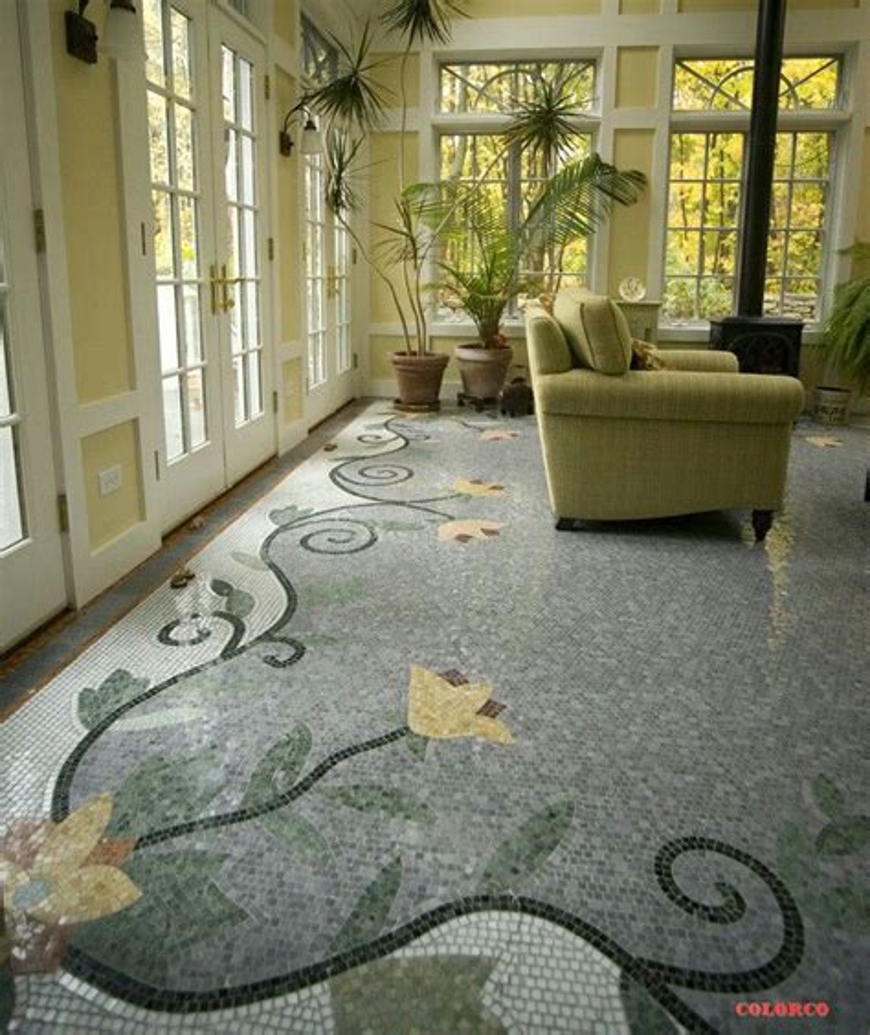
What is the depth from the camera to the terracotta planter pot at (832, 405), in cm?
577.7
